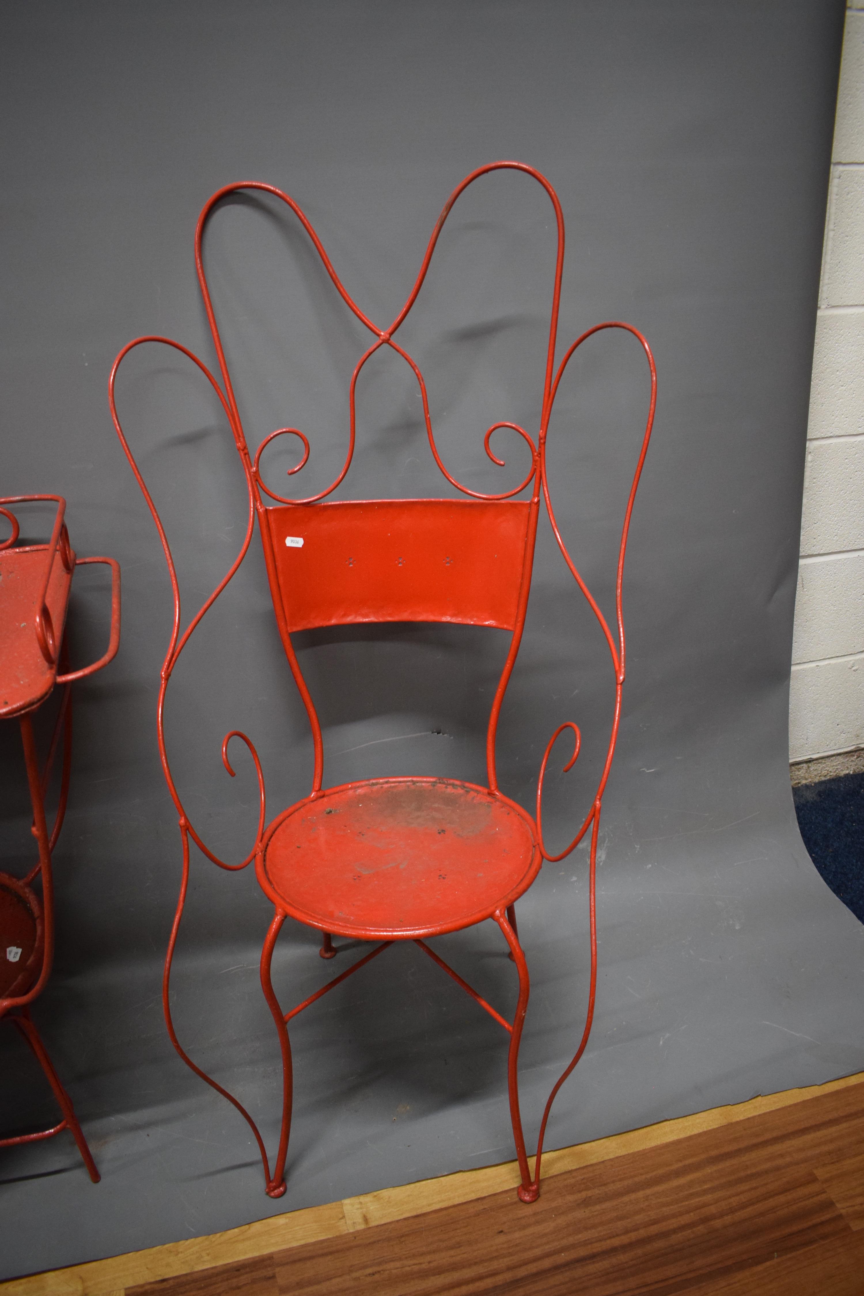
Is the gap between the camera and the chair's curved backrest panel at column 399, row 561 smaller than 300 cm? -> yes
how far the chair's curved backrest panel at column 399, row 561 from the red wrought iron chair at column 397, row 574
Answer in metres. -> about 0.021 m
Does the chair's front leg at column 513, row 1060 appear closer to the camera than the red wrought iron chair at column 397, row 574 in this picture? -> yes
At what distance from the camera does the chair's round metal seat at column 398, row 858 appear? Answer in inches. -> about 61.5 in
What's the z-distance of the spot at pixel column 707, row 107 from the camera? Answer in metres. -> about 1.741 m
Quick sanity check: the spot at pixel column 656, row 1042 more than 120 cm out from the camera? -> yes
